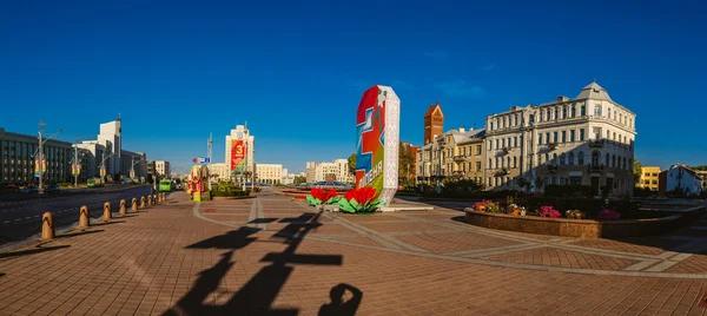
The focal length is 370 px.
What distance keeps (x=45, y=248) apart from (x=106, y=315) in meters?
6.09

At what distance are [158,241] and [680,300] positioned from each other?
11.5m

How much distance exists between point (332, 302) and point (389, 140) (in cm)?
1576

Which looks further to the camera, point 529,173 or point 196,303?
point 529,173

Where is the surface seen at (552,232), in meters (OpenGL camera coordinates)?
(6.86, -2.58, -12.73)

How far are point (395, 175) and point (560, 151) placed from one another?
40.0 metres

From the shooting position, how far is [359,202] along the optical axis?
19.8m

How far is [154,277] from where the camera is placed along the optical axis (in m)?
6.58

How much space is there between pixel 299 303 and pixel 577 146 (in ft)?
176

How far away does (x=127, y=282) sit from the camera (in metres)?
6.25

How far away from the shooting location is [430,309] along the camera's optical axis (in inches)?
208

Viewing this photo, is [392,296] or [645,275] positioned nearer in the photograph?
[392,296]

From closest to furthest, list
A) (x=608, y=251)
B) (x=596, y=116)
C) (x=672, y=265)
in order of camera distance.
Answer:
(x=672, y=265), (x=608, y=251), (x=596, y=116)

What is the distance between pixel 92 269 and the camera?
7082mm

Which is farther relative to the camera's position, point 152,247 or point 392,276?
point 152,247

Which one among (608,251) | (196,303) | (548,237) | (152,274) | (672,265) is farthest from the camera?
(548,237)

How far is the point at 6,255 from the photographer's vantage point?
813 centimetres

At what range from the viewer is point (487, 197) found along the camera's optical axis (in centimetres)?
3775

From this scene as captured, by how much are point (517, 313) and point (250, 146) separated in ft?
248

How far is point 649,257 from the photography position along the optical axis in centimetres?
891

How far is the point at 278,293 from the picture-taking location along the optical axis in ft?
19.1

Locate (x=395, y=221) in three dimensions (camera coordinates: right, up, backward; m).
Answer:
(1.92, -2.89, -16.89)

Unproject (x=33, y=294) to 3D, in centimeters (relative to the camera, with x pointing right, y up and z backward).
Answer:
(-483, -205, -556)
